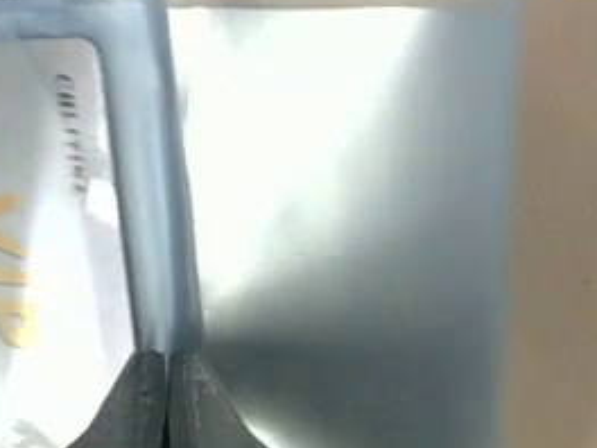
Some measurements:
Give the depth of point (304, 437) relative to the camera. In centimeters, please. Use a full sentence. The camera is separated from point (304, 437) by 14.6 centimeters.
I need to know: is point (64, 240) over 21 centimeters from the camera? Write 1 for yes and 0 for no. 0
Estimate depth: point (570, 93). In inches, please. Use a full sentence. From where the picture was taken, point (570, 93) is about 4.8 inches away.
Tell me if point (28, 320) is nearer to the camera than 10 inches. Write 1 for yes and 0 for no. 1
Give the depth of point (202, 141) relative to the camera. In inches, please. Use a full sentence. Point (202, 141) is at a depth of 5.4 inches.
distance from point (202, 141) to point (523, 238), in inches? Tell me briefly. Straight-line distance, point (202, 141) to point (523, 238): 1.8 inches.
